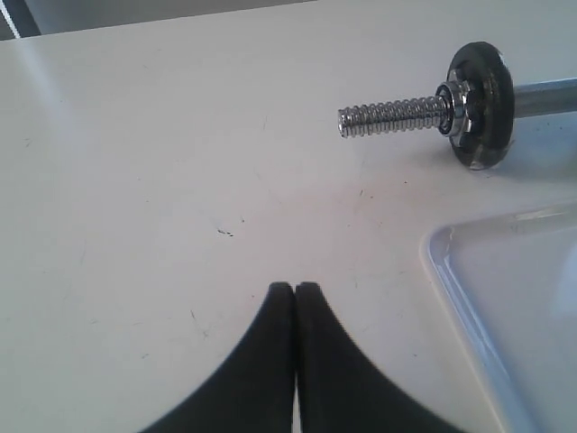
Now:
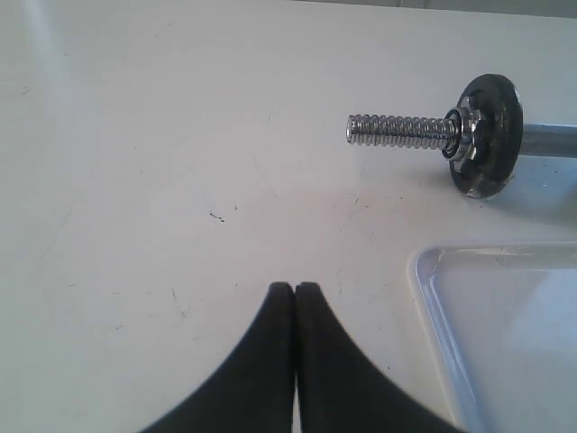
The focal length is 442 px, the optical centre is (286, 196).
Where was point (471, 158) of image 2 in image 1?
[467, 130]
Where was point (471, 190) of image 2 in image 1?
[474, 163]
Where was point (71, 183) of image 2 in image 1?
[81, 223]
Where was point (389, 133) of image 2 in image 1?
[380, 120]
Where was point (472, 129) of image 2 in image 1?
[464, 101]
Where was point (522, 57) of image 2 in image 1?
[510, 18]
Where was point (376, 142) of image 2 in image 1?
[369, 132]
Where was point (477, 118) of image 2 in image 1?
[466, 89]
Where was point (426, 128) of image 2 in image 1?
[417, 108]
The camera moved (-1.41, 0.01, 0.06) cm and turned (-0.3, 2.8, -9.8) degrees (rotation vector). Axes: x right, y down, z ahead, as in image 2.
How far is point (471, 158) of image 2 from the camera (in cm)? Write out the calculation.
Match in image 1: (467, 130)
Lens distortion: small
Corrected for the turn = (467, 130) rotated by (0.3, -2.8, 9.8) degrees = (451, 158)
Shift in x = 451 - 471 = -20 px
Pixels from centre = 451 - 286 = 165 px
Depth = (focal length · move right - pixels from centre · move ahead) / shift = (442 · (-1.41) - 165 · 0.06) / (-20) = (-623.22 - 9.9) / (-20) = -633.12 / (-20) = 31.7 cm
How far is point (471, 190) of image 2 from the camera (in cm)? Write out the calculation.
Match in image 1: (474, 163)
Lens distortion: small
Corrected for the turn = (474, 163) rotated by (0.3, -2.8, 9.8) degrees = (452, 191)
Shift in x = 452 - 471 = -19 px
Pixels from centre = 452 - 286 = 166 px
Depth = (focal length · move right - pixels from centre · move ahead) / shift = (442 · (-1.41) - 166 · 0.06) / (-19) = (-623.22 - 9.96) / (-19) = -633.18 / (-19) = 33.3 cm
